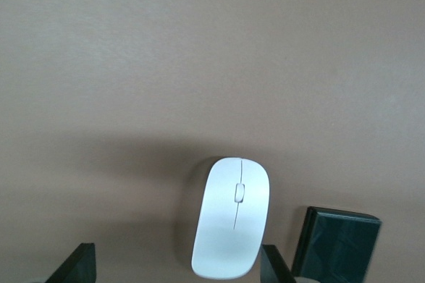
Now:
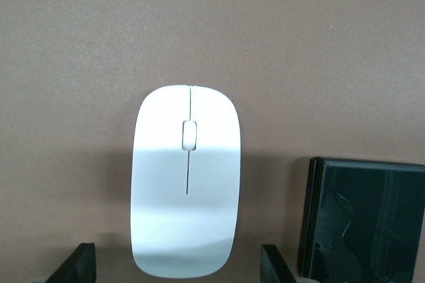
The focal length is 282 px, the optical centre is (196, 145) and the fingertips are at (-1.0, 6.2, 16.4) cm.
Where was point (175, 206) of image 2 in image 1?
[225, 236]
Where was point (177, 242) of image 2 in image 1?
[221, 257]
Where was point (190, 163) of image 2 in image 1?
[238, 210]
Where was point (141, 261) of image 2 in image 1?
[196, 267]
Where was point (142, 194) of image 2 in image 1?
[206, 227]
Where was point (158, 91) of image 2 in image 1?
[222, 163]
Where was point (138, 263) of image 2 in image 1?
[194, 268]
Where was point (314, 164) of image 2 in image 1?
[310, 212]
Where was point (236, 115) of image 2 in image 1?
[268, 182]
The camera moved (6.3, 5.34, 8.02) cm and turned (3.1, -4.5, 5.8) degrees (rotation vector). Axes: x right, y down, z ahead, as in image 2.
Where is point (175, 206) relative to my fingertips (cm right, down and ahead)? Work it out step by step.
Match in image 1: (225, 236)
Lens distortion: small
Corrected for the turn = (225, 236) rotated by (-3.1, 4.5, -5.8) degrees = (259, 250)
Shift in x = 259 − 175 = 84 px
Pixels from centre = 259 − 196 = 63 px
Depth = (focal length × move right − pixels from centre × move ahead) ÷ shift = (282 × 6.3 − 63 × 8.02) ÷ 84 = (1776.6 − 505.26) ÷ 84 = 1271.34 ÷ 84 = 15.1 cm
Right of the camera = (x − centre x) × depth ÷ focal length = (175 − 196) × 15.1 ÷ 282 = -1.1 cm
Down from the camera = (y − centre y) × depth ÷ focal length = (206 − 145) × 15.1 ÷ 282 = 3.3 cm
From the fingertips = (right, down, depth) − fingertips = (-1.1, 3.3, 15.1) − (-1.0, 6.2, 16.4) = (-0.1, -2.9, -1.3) cm
Between the fingers? no
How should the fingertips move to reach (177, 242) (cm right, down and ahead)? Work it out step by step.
Match in image 1: (221, 257)
Lens distortion: small
Corrected for the turn = (221, 257) rotated by (-3.1, 4.5, -5.8) degrees = (257, 272)
Shift in x = 257 − 177 = 80 px
Pixels from centre = 257 − 196 = 61 px
Depth = (focal length × move right − pixels from centre × move ahead) ÷ shift = (282 × 6.3 − 61 × 8.02) ÷ 80 = (1776.6 − 489.22) ÷ 80 = 1287.38 ÷ 80 = 16.1 cm
Right of the camera = (x − centre x) × depth ÷ focal length = (177 − 196) × 16.1 ÷ 282 = -1.1 cm
Down from the camera = (y − centre y) × depth ÷ focal length = (242 − 145) × 16.1 ÷ 282 = 5.5 cm
From the fingertips = (right, down, depth) − fingertips = (-1.1, 5.5, 16.1) − (-1.0, 6.2, 16.4) = (-0.1, -0.7, -0.3) cm
Between the fingers? yes
